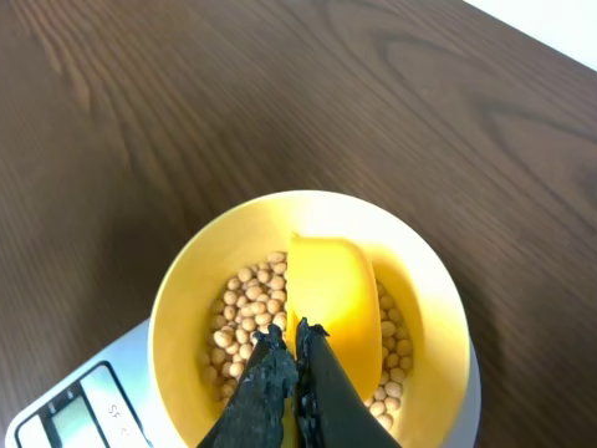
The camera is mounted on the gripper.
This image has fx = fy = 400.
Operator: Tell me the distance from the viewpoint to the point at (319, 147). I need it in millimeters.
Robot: 302mm from the camera.
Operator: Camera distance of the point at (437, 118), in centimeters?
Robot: The camera is 31.8cm from the point at (437, 118).
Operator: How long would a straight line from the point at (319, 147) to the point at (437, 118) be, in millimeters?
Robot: ~97mm
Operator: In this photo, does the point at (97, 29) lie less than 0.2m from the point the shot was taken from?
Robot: No
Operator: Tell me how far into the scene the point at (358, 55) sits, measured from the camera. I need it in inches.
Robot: 14.0in, roughly.
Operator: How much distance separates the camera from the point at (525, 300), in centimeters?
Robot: It's about 24.4cm away.
